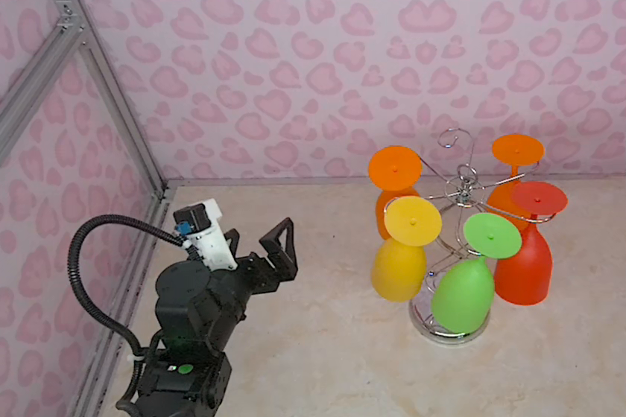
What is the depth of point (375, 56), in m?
1.040
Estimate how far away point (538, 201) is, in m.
0.741
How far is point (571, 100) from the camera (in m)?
1.115
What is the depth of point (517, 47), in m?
1.030
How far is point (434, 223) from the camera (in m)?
0.718
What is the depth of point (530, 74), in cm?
107.0
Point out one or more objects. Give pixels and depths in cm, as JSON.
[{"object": "red plastic wine glass", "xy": [528, 275], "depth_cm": 81.5}, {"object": "green plastic wine glass", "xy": [491, 238], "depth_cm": 70.1}, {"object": "yellow plastic wine glass", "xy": [401, 257], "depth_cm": 79.7}]
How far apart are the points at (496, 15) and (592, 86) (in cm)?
25.3
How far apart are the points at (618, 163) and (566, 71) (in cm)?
29.2
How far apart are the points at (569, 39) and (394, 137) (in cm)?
38.8
